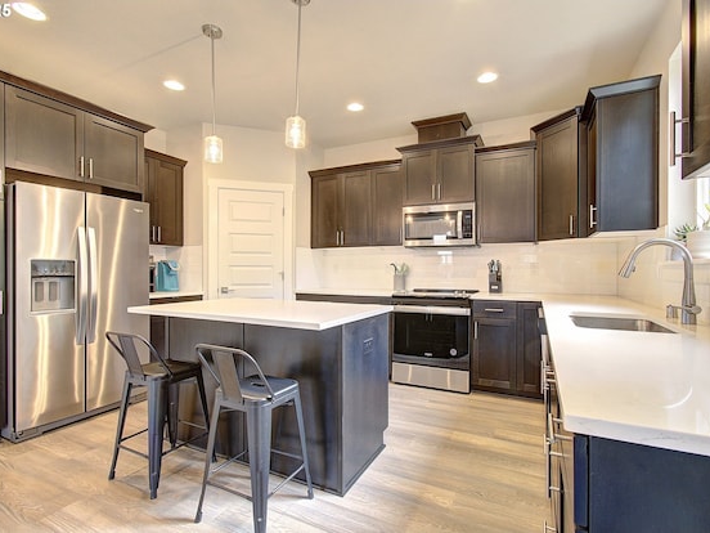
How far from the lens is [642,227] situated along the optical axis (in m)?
2.29

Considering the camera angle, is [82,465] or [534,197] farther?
[534,197]

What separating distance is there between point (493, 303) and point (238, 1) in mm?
3046

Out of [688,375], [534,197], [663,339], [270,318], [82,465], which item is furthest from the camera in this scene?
[534,197]

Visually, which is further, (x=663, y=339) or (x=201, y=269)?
(x=201, y=269)

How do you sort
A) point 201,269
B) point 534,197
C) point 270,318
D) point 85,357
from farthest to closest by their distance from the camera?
1. point 201,269
2. point 534,197
3. point 85,357
4. point 270,318

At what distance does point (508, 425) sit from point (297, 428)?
5.52 ft

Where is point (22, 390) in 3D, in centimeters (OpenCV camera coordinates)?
(-229, 86, 256)

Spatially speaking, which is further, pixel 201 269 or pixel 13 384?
pixel 201 269

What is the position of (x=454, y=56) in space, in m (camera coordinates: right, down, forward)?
(0.77, -1.62, 2.77)

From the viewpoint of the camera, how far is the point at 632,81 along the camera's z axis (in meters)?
2.29

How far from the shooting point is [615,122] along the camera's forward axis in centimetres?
234

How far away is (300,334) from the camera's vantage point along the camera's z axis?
1979mm

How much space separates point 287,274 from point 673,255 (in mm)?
3616

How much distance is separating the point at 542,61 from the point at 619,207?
134 cm

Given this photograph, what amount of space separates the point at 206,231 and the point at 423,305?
8.40 ft

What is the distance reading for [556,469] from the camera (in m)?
1.19

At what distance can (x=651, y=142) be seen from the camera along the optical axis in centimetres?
224

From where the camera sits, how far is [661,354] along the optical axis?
1.05 m

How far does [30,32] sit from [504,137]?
4.12 m

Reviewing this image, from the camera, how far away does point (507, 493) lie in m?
1.90

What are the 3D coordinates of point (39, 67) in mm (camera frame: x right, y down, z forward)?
(-2553, -1609, 3002)

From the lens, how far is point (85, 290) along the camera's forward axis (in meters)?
2.87
